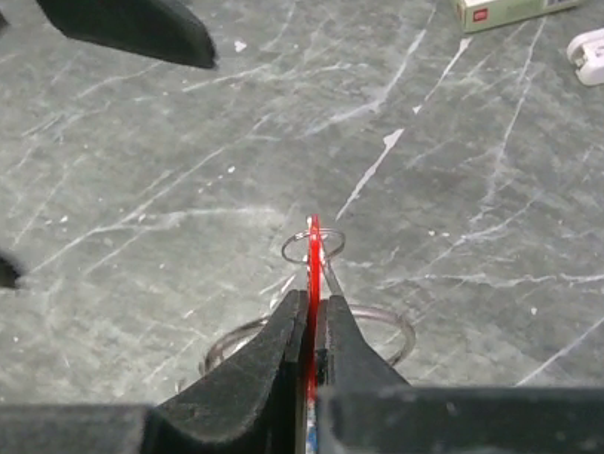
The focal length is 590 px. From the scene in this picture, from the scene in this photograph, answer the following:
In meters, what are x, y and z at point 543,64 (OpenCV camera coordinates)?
(0.210, -0.141, 0.494)

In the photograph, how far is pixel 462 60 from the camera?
0.508 meters

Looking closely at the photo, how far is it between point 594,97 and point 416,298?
9.21 inches

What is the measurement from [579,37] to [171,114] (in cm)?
35.5

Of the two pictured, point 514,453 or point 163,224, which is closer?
point 514,453

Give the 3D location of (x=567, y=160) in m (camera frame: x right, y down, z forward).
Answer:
(0.211, -0.052, 0.450)

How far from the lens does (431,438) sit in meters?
0.032

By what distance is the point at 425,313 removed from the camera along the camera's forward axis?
0.414 metres

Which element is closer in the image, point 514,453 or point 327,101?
point 514,453

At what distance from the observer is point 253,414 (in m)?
0.072

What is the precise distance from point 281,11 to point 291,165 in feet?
0.576

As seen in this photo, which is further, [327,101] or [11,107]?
[11,107]

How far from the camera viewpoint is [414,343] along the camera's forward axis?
1.330ft

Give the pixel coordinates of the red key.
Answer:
(315,249)

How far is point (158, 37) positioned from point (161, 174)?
0.328 meters

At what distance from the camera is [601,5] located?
51.4cm

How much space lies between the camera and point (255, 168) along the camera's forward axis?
489mm

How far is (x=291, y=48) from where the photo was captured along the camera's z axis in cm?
54.2
